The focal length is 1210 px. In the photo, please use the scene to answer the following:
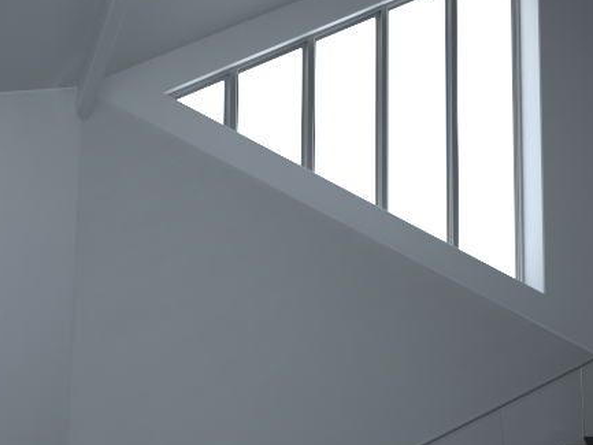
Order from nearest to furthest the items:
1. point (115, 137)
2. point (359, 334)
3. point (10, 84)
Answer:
point (10, 84)
point (115, 137)
point (359, 334)

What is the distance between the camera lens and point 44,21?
1442 cm

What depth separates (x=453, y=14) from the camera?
2006cm

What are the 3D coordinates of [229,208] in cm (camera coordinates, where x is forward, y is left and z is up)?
(1716, 95, 19)

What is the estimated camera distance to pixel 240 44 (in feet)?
58.0

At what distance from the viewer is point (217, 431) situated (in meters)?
16.5

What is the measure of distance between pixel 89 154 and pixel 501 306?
6.85 meters

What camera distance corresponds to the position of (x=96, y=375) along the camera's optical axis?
15.9m

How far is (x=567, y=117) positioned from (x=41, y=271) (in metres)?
9.29

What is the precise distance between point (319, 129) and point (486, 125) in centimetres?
307

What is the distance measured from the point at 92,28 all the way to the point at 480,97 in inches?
287

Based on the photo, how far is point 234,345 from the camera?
664 inches

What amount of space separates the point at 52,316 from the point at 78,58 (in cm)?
341

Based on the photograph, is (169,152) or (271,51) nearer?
(169,152)

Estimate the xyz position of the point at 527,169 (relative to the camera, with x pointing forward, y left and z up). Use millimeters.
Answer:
(20049, -3705, 854)

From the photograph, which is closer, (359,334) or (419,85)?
(359,334)

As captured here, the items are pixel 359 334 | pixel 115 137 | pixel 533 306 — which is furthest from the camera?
pixel 533 306

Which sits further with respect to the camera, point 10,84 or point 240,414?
point 240,414

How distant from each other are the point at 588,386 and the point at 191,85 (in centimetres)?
779

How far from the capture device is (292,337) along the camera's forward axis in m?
17.3

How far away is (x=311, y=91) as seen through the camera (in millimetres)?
18658

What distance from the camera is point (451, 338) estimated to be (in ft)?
60.6

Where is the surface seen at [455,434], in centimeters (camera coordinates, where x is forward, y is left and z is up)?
(1822, -234, -315)
